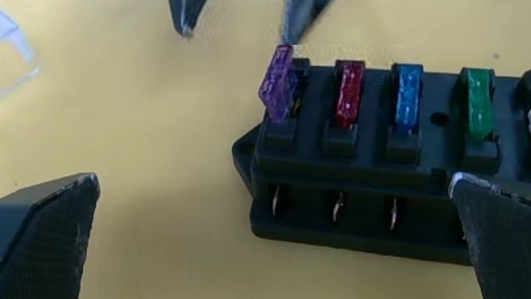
Prompt: How far off is the purple fuse from whoever took this picture?
a: 5 inches
b: 10 inches
Response: a

